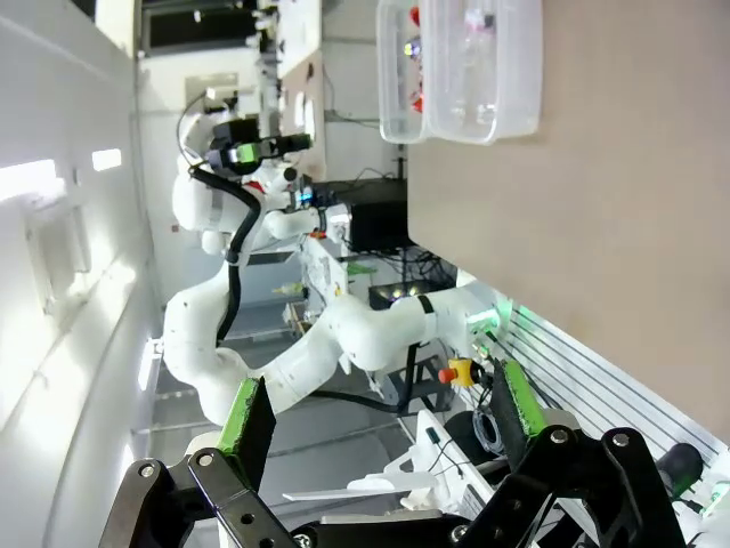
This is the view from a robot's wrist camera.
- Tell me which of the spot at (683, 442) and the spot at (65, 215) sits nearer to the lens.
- the spot at (683, 442)
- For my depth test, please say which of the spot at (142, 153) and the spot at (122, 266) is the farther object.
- the spot at (142, 153)
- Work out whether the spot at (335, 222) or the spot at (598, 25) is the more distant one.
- the spot at (335, 222)
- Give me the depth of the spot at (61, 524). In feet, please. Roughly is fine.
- 5 feet
